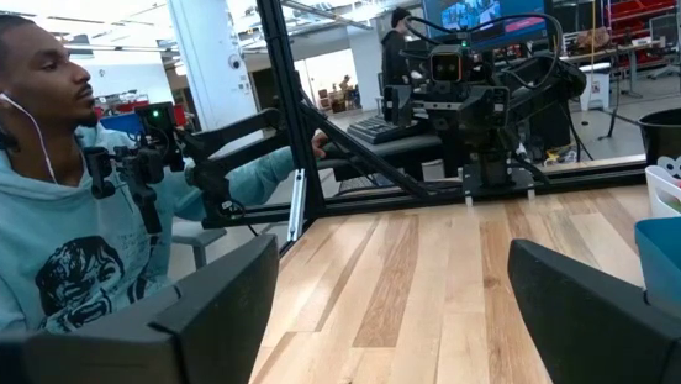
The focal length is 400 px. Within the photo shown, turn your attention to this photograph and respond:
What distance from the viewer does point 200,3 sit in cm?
342.6

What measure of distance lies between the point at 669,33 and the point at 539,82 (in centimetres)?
487.6

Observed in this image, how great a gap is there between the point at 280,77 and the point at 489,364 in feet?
1.962

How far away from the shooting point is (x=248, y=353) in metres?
0.089

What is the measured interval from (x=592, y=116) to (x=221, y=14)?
390.4 cm

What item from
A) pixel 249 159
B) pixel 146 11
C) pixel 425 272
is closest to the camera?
pixel 425 272

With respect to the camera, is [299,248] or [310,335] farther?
[299,248]

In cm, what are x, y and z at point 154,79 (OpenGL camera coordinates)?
(-208.4, 126.4, -459.1)

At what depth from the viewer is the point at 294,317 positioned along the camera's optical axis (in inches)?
19.31

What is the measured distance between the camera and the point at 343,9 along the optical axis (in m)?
4.497

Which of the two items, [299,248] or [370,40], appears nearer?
[299,248]

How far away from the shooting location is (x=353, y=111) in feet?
14.870

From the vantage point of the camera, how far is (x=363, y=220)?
0.765 m

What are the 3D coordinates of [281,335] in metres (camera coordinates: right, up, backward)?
(-0.066, -0.162, -0.461)

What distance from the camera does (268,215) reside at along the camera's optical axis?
0.866 metres

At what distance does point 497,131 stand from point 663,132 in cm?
22.6

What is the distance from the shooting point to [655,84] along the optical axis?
14.014 ft

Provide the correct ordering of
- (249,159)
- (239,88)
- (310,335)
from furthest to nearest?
1. (239,88)
2. (249,159)
3. (310,335)

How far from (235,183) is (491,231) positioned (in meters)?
0.570

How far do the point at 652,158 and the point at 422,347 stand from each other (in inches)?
18.48

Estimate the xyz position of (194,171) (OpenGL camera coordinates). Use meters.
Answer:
(-0.317, 0.046, -0.891)

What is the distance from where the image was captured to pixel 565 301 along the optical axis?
0.081 meters

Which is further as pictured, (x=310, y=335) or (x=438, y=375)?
(x=310, y=335)
